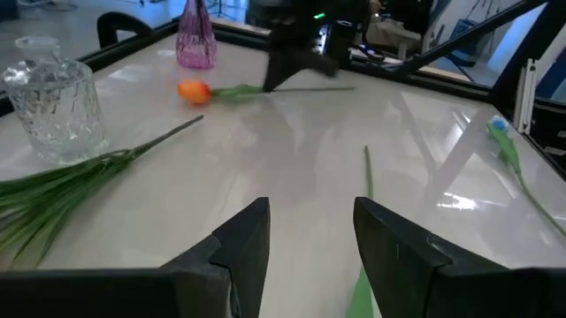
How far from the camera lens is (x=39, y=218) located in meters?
0.208

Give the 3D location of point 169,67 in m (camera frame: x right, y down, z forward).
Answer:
(-0.199, -0.161, 0.488)

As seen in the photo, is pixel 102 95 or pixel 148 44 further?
pixel 148 44

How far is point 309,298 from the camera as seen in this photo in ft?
0.708

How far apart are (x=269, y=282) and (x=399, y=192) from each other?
19.3cm

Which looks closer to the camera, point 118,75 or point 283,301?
point 283,301

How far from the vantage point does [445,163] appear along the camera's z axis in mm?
399

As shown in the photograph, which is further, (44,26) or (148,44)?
(44,26)

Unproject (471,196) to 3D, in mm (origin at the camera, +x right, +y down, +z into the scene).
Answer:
(230, 43, 351)

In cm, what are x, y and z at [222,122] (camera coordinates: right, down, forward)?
(-8.4, -5.3, 38.3)

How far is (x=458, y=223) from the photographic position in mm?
309

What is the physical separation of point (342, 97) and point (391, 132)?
0.116 metres

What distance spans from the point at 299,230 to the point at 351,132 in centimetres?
20.4

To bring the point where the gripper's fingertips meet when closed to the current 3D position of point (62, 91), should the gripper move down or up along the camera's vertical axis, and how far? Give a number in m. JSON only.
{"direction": "up", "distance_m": 0.078}

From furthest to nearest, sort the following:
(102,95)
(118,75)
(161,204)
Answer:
1. (118,75)
2. (102,95)
3. (161,204)

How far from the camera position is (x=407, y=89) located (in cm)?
60.4

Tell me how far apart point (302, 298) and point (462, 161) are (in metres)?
0.331

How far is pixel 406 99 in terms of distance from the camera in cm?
55.8

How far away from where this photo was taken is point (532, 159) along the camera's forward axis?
1.502 ft

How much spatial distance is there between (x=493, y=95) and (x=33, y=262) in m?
0.790

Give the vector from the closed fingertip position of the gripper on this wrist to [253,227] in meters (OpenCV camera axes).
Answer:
(-0.019, -0.001, -0.031)

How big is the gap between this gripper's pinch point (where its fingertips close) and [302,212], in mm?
175

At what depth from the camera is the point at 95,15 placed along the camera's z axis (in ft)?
10.033

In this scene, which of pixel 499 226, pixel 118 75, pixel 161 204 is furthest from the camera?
pixel 118 75

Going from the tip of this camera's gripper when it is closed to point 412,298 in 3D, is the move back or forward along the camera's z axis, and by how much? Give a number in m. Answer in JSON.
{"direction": "back", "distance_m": 0.043}

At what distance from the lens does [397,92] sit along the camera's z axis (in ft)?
1.904

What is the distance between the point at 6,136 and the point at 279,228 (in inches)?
11.64
